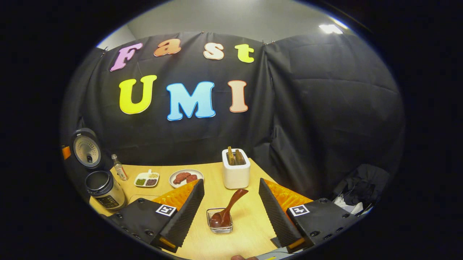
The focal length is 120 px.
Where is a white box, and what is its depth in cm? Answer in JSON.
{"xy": [236, 173], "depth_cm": 48.7}
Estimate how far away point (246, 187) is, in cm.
51.9
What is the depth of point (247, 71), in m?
0.956
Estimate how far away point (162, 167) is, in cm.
68.5
